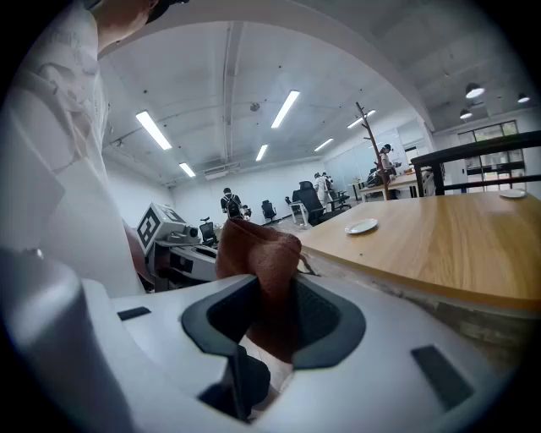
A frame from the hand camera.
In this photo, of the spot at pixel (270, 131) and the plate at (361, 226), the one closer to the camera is the plate at (361, 226).
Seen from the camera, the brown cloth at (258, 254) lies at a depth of 10.4 centimeters.
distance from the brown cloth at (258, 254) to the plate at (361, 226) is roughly 59.9 centimeters
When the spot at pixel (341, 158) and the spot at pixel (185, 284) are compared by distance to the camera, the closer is the spot at pixel (185, 284).
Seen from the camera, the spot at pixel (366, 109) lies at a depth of 273.6 centimeters.
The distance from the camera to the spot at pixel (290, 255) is 9.7 centimeters.
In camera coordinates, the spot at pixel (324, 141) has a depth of 563.6 centimeters.
